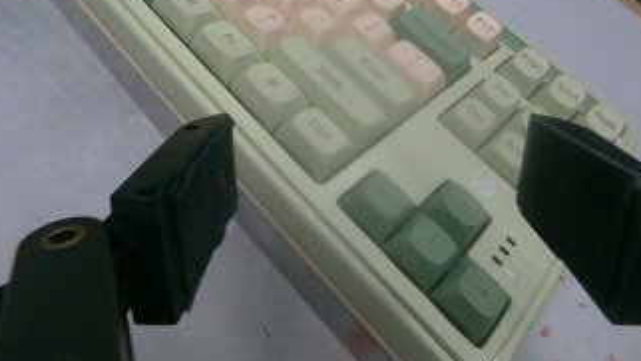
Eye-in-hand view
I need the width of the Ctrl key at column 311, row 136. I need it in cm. I'd say 2.2 cm.
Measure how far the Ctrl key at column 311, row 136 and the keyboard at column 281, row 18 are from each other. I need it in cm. Roughly 5.4 cm in a straight line.
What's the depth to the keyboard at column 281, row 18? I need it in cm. It's 16.6 cm away.
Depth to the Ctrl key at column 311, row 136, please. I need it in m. Its depth is about 0.138 m.
